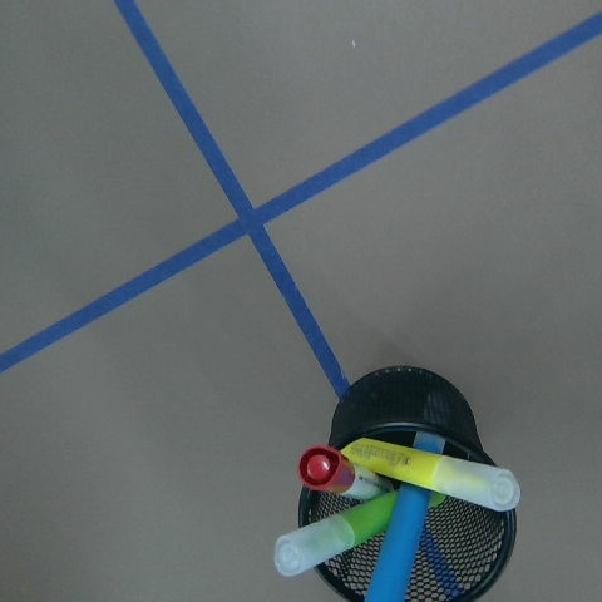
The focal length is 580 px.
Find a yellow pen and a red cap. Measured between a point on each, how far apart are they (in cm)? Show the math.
Yellow pen: pixel (487, 485), depth ≈ 21.2 cm
Red cap: pixel (325, 469), depth ≈ 20.1 cm
Difference in the image plane ≈ 6.0 cm
Depth difference = 21.2 - 20.1 = 1.1 cm
Distance = sqrt(difference in the image plane^2 + depth difference^2) = sqrt(6.0^2 + 1.1^2) = 6.1 cm
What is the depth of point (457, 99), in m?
0.298
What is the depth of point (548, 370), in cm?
31.5
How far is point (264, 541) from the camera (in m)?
0.353
